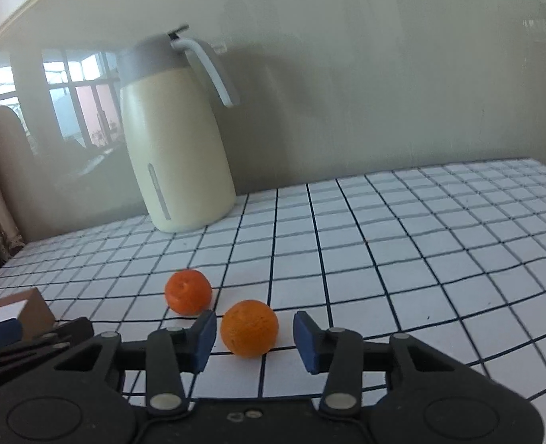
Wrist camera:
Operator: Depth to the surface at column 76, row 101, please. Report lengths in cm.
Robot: 44.8
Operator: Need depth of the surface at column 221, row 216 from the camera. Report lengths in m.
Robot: 0.407
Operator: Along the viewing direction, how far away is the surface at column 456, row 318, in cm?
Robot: 17.4
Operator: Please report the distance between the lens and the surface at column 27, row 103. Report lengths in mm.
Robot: 442
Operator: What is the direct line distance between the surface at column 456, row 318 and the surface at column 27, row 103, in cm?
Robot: 78.4
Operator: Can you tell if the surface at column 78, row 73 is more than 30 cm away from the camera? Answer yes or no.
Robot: yes
